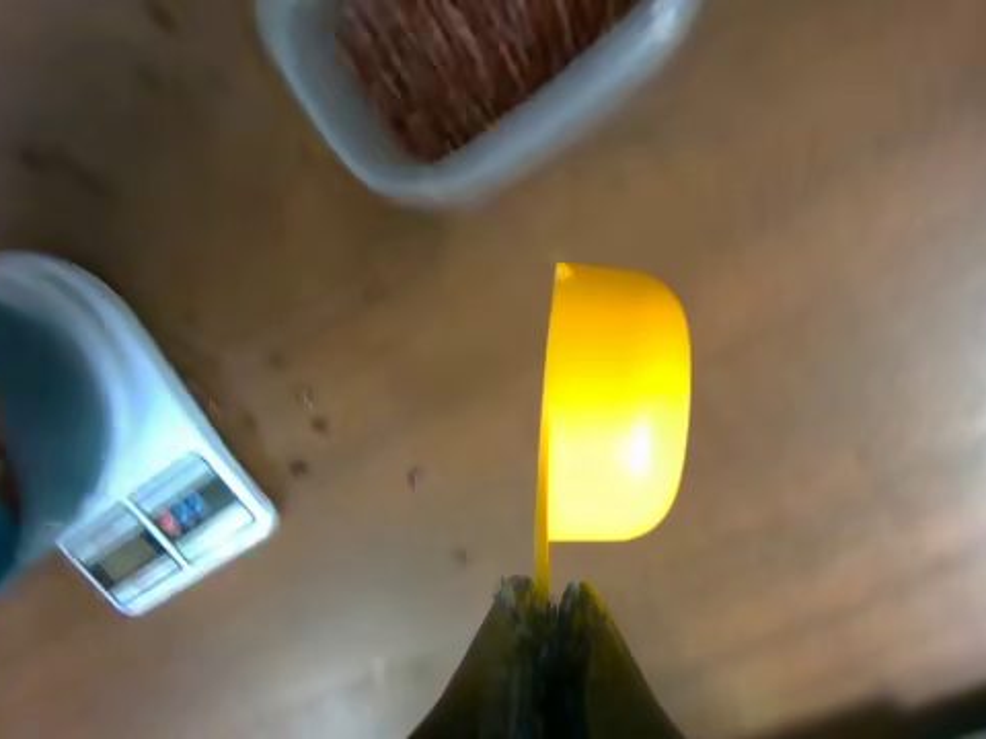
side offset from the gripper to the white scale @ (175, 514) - 238 millimeters to the left
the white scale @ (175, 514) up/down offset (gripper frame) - 179 millimeters down
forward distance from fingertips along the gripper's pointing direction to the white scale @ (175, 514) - 260 millimeters
